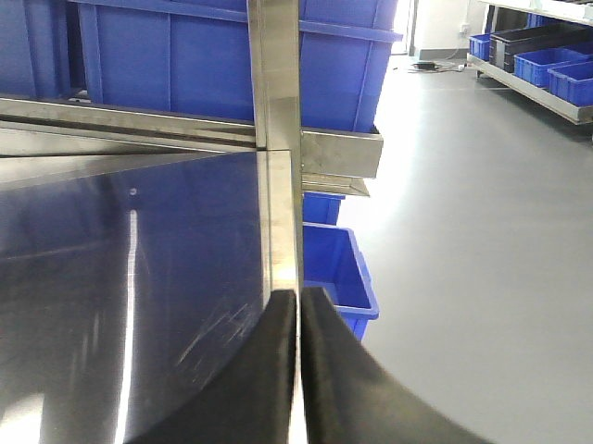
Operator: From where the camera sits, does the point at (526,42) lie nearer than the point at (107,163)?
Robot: no
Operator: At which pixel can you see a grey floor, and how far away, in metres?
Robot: (482,232), 1.9 m
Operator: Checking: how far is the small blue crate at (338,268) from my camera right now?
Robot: roughly 1.2 m
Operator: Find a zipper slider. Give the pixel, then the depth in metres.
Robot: I can't answer that: there isn't a zipper slider in the photo.
